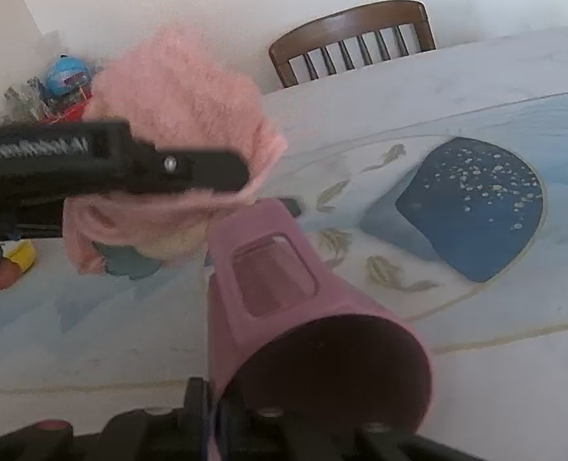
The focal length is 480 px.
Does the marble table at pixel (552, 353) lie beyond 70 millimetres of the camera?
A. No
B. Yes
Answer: B
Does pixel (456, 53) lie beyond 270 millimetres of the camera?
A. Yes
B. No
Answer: A
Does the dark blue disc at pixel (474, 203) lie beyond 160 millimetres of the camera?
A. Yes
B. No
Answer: A
